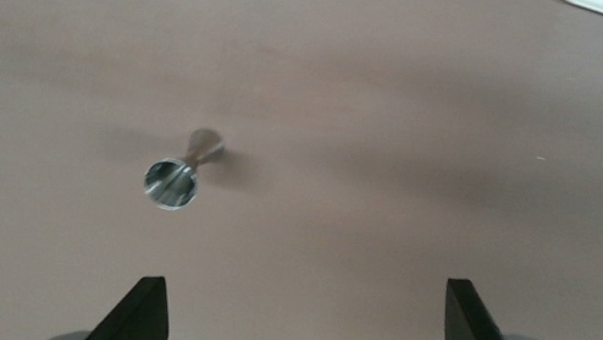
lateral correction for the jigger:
14.3 cm left
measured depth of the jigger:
43.6 cm
